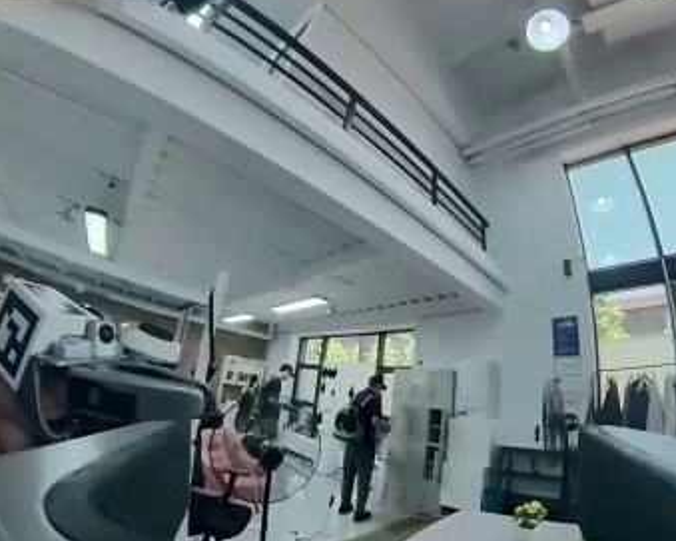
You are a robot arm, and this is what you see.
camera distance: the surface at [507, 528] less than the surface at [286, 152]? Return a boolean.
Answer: true
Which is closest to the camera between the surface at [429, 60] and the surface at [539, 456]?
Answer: The nearer one is the surface at [539, 456].
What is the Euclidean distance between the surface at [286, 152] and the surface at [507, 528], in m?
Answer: Just about 2.15 metres.
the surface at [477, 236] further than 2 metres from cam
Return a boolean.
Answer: true
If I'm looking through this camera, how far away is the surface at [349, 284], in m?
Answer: Estimated at 4.23 metres.
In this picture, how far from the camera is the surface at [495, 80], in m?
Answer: Close to 3.99 metres.
